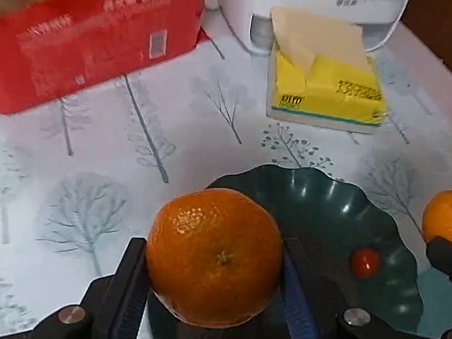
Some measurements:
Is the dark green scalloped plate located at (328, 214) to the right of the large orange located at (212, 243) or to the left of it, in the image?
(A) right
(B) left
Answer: (A) right
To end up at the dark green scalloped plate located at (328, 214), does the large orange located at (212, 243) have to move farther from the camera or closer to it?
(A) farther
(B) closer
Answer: (A) farther
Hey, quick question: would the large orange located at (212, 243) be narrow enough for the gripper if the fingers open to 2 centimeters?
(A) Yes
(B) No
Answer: (B) No
